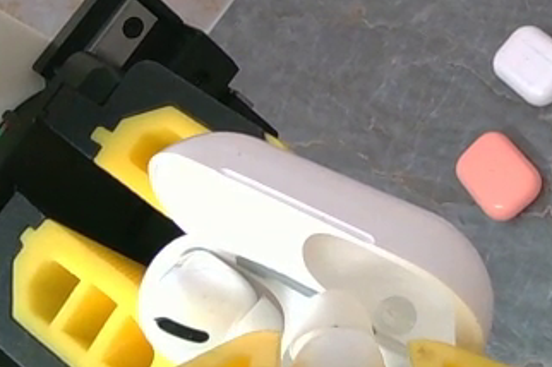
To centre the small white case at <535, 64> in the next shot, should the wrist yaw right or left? right
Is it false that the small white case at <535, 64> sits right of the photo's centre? no
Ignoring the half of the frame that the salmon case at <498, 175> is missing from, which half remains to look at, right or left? right
